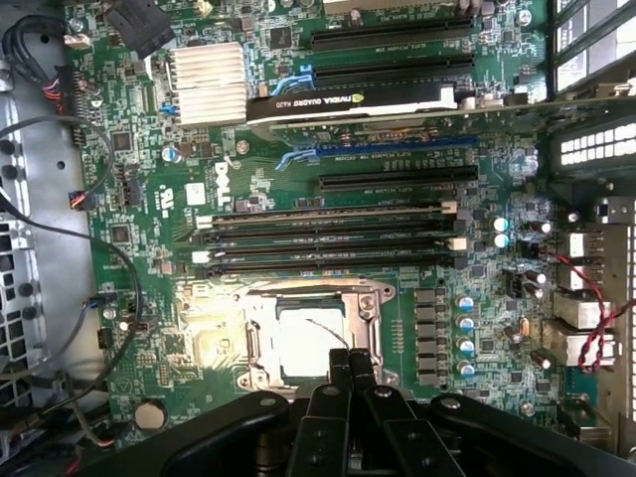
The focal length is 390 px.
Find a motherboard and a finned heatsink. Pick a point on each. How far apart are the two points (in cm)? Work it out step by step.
Motherboard: pixel (292, 229), depth ≈ 23.9 cm
Finned heatsink: pixel (209, 72), depth ≈ 22.9 cm
Offset across the image ≈ 10.4 cm
Depth offset = 23.9 − 22.9 = 1.0 cm
Straight-line distance = √(offset across the image² + depth offset²) = √(10.4² + 1.0²) = 10.4 cm
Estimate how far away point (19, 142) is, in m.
0.27
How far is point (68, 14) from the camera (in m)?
0.24
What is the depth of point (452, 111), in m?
0.16
